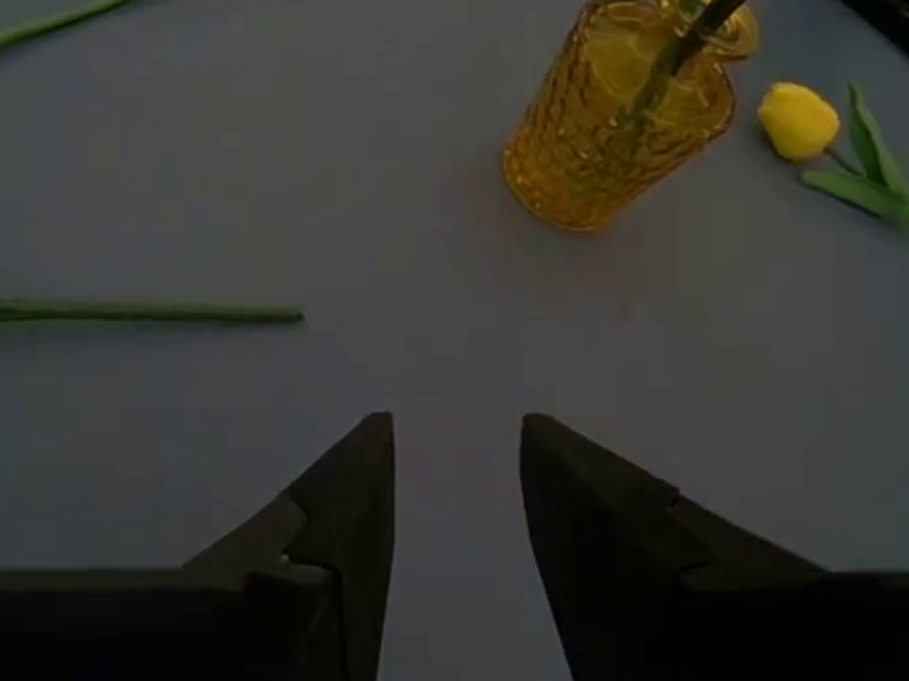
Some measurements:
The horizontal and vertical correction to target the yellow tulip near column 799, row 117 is 9.0 in to the right and 2.1 in up.
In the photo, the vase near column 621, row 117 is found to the right of the gripper.
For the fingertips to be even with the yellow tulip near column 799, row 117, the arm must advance 12.0 in.
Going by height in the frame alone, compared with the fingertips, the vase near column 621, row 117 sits higher.
